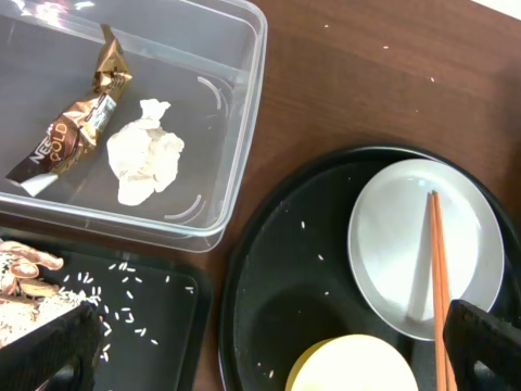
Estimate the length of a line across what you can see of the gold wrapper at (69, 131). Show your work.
Real span ≈ 13.9 cm
Edges: (30, 193), (121, 50)
Apparent span = √((121 - 30)² + (193 - 50)²) = 169 px
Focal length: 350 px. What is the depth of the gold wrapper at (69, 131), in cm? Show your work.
Distance = focal length · real span / apparent span = 350 · 13.9 / 169 = 28.8 cm
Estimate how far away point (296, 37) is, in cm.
40.8
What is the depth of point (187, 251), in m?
0.324
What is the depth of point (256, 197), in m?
0.355
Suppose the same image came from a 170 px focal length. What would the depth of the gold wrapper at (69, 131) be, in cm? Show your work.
Distance = focal length · real span / apparent span = 170 · 13.9 / 169 = 14.0 cm
